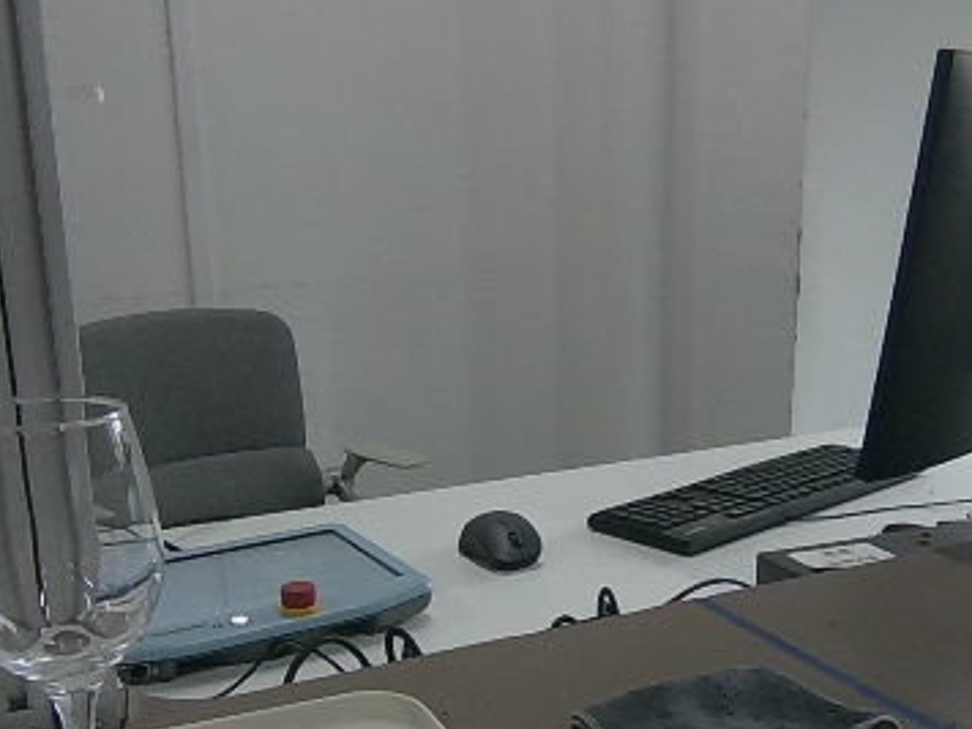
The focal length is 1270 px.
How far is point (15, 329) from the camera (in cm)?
58.1
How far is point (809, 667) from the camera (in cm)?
72.7
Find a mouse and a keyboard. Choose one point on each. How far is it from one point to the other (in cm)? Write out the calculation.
Mouse: at (501, 539), depth ~ 124.3 cm
Keyboard: at (683, 520), depth ~ 132.5 cm
Difference across the image ~ 18.9 cm
Depth difference = 132.5 - 124.3 = 8.2 cm
Total distance = sqrt(difference across the image**2 + depth difference**2) = sqrt(18.9**2 + 8.2**2) = 20.6 cm
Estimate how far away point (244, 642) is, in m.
0.997
